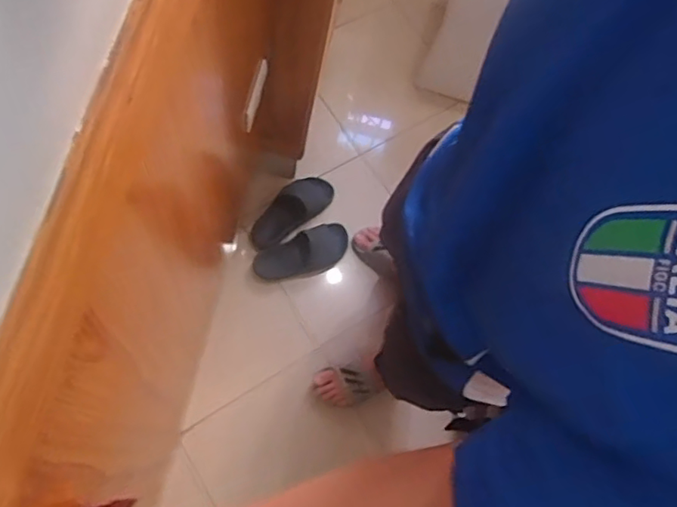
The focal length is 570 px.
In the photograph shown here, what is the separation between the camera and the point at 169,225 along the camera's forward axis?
138.8 cm

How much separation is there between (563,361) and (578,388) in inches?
0.67

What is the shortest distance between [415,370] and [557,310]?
0.415m

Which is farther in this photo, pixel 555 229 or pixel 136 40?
pixel 136 40

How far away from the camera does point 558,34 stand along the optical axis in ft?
0.992

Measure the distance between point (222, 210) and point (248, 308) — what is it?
264 mm

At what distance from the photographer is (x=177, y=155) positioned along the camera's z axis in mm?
1388

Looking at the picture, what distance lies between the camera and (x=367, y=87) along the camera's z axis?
1918mm

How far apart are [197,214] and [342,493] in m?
1.095

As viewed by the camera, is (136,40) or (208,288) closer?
(136,40)

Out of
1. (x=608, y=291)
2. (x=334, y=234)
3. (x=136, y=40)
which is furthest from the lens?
(x=334, y=234)

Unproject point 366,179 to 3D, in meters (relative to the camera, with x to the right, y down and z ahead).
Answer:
(0.071, -0.196, 1.497)

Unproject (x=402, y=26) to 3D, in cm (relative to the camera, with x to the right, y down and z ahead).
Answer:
(20.2, -72.5, 182.5)

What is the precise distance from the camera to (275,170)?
151.7cm

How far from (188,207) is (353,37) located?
31.81 inches

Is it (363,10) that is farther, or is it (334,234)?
(363,10)

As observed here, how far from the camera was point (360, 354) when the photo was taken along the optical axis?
1419 millimetres

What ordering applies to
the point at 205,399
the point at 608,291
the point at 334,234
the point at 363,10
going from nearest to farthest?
the point at 608,291
the point at 205,399
the point at 334,234
the point at 363,10

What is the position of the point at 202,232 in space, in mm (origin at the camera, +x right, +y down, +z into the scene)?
(-346, -53, 1415)

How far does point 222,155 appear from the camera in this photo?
4.759 ft

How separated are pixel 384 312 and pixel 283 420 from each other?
36.9cm

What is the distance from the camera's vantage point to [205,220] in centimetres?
142.8

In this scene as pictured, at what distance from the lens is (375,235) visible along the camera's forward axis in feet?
4.873
